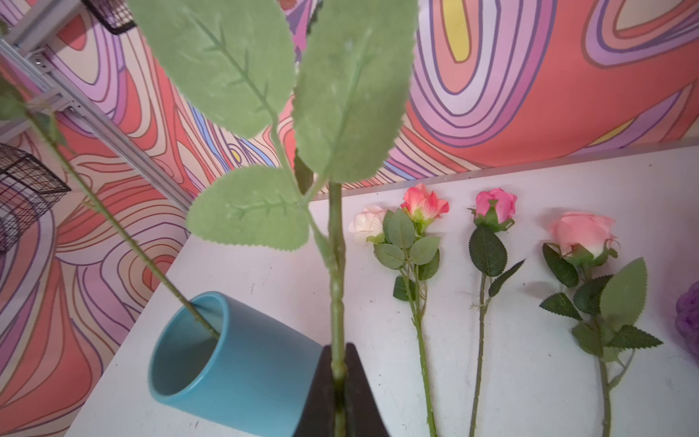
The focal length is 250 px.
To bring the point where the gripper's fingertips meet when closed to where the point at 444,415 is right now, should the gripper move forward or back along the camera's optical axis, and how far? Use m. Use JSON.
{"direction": "forward", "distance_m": 0.167}

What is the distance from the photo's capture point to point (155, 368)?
17.5 cm

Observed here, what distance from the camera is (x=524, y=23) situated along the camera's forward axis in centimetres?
31.0

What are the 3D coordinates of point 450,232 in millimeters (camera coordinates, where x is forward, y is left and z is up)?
(392, -185, -22)

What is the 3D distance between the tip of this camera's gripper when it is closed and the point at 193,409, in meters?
0.135

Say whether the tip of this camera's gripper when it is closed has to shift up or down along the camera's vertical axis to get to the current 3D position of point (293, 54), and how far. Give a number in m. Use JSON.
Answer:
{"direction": "up", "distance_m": 0.099}

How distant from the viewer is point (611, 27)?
29.5 cm

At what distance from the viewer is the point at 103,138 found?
0.584 meters

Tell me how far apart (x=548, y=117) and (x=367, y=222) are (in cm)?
31.9

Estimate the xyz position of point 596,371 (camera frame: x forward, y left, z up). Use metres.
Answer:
(0.239, -0.256, -0.140)

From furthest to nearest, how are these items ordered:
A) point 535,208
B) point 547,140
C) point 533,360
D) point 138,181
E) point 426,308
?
point 138,181, point 547,140, point 535,208, point 426,308, point 533,360

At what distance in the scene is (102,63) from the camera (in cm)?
48.1

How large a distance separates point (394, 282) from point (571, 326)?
0.658ft

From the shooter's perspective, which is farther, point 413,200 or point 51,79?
point 51,79

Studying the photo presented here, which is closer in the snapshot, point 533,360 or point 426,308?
point 533,360

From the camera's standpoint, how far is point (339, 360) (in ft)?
0.262

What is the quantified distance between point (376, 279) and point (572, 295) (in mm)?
236

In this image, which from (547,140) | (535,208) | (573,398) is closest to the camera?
(573,398)

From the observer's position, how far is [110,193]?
594 mm

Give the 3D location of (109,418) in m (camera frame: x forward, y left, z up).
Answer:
(0.428, 0.397, -0.331)

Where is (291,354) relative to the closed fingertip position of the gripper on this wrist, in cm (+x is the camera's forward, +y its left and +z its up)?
(12.2, 3.8, -6.3)

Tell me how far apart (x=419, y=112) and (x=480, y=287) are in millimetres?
278

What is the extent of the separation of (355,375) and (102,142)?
793 mm

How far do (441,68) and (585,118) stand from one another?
0.746ft

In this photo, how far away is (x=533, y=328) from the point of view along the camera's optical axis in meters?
0.277

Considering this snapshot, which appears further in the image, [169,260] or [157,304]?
[169,260]

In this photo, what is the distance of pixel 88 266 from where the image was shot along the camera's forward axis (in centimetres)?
54.7
